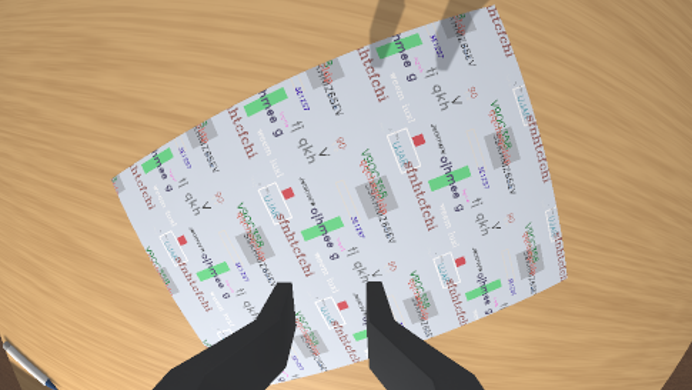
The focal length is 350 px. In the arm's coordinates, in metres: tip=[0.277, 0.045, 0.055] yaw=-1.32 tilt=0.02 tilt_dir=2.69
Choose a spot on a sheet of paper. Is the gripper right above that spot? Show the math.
Sheet of paper: pixel (358, 196)
Going straight down, the gripper lands at: (340, 226)
Gap right in the image ≈ 0.012 m
Gap up in the image ≈ 0.021 m
Image right, in the arm's axes = (cos(yaw), sin(yaw)) = (cos(-1.32), sin(-1.32)) = (0.248, -0.969)
Image up, in the arm's axes = (-sin(yaw), cos(yaw)) = (0.969, 0.248)
Move = gap right · image right + gap up · image up = 0.012 · (0.248, -0.969) + 0.021 · (0.969, 0.248) = (0.023, -0.006) m
New position = tip + move = (0.277, 0.045) + (0.023, -0.006) = (0.300, 0.039) m
Length of the move = √(0.023² + (-0.006)²) = 0.024 m
Lined up (within 0.02 m)? 0.024 ≥ 0.02, so no
